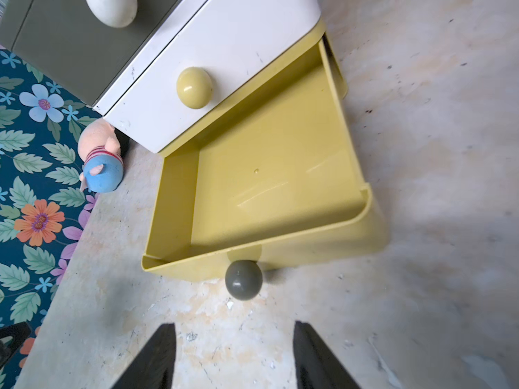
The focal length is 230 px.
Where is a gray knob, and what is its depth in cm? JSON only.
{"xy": [243, 281], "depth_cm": 16.7}
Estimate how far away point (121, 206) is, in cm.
46.2
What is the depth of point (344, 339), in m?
0.15
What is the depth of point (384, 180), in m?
0.17
